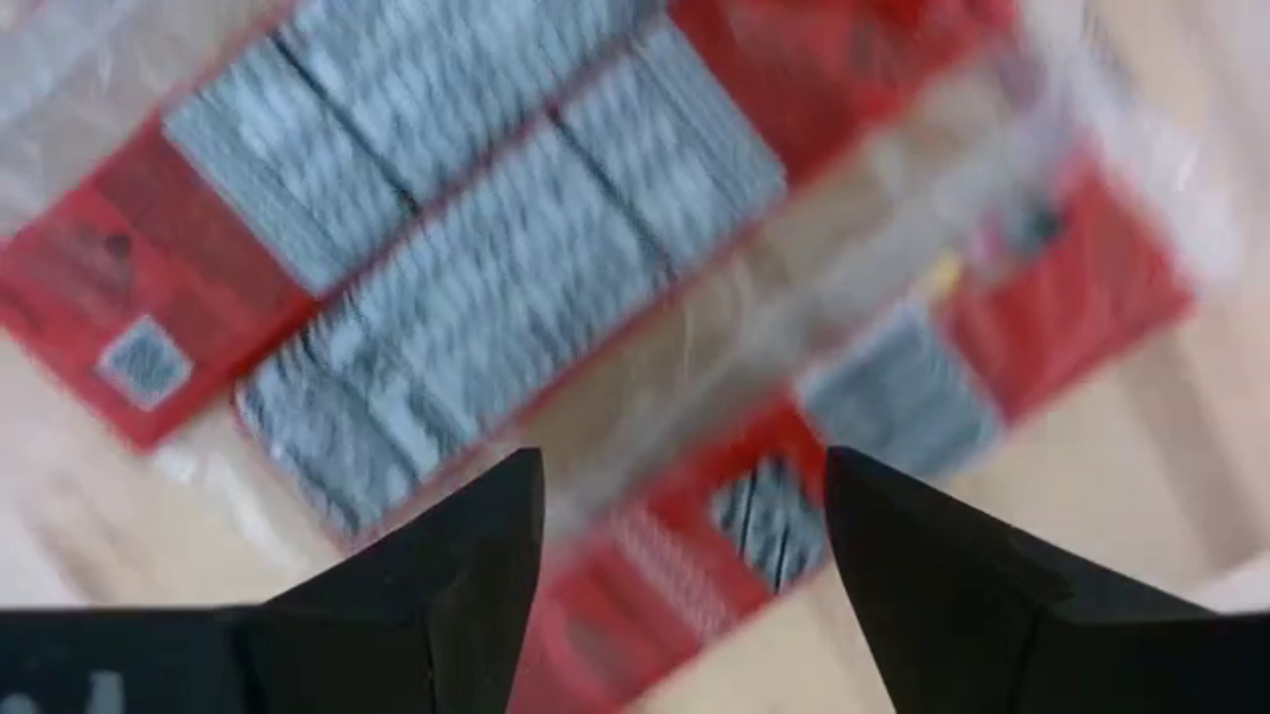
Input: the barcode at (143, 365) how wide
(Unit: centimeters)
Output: Maybe 1.4 centimeters.
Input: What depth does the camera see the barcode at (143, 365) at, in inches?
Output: 5.0 inches from the camera.
